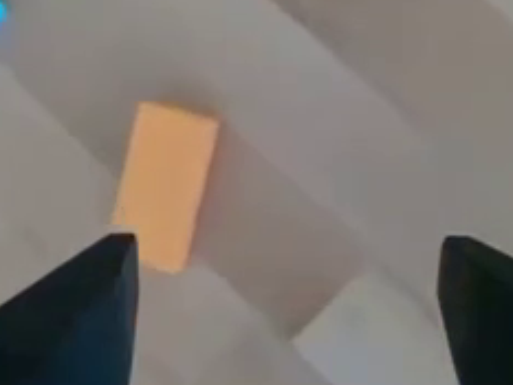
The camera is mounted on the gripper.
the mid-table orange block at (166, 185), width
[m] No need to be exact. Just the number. 0.03
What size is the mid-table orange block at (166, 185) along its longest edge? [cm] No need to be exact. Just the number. 6
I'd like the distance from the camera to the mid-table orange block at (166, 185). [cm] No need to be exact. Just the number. 27
